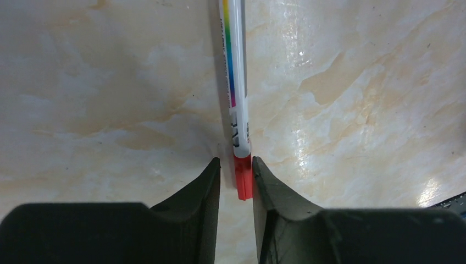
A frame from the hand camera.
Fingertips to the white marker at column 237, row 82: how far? Measured at the fingertips, my distance to the white marker at column 237, row 82 is 5.3 cm.
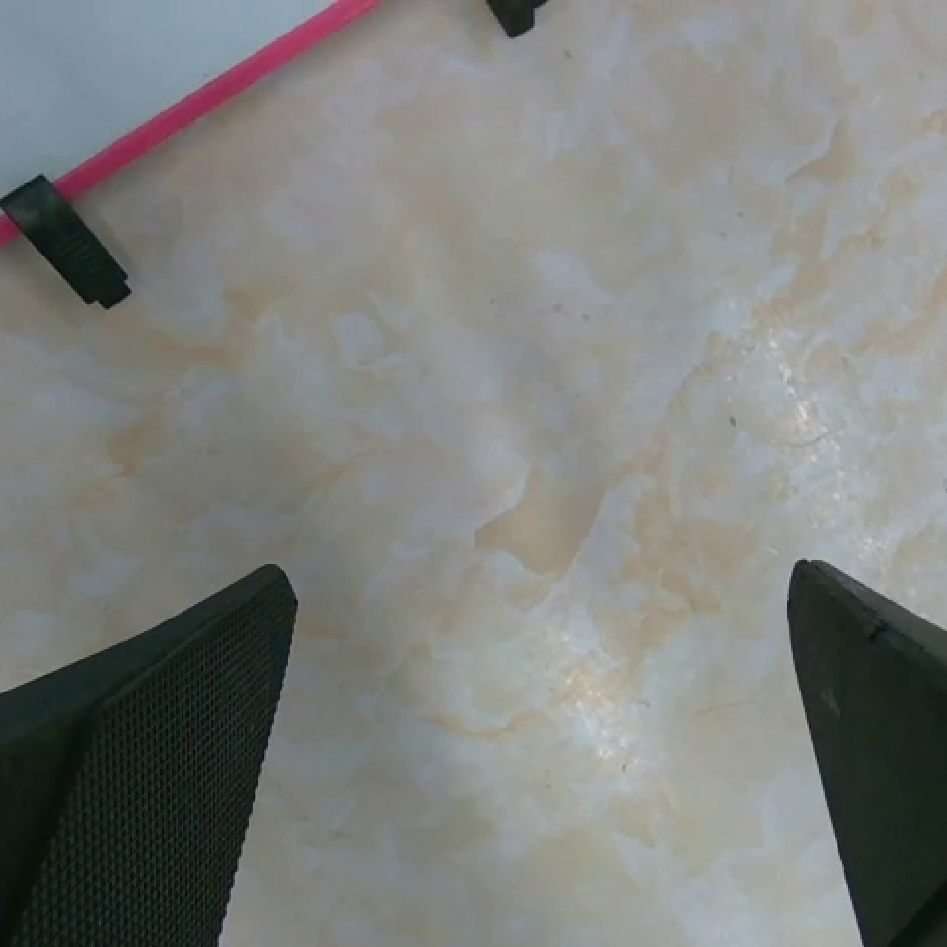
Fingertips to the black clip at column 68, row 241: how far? Measured at the fingertips, my distance to the black clip at column 68, row 241 is 15.6 cm.
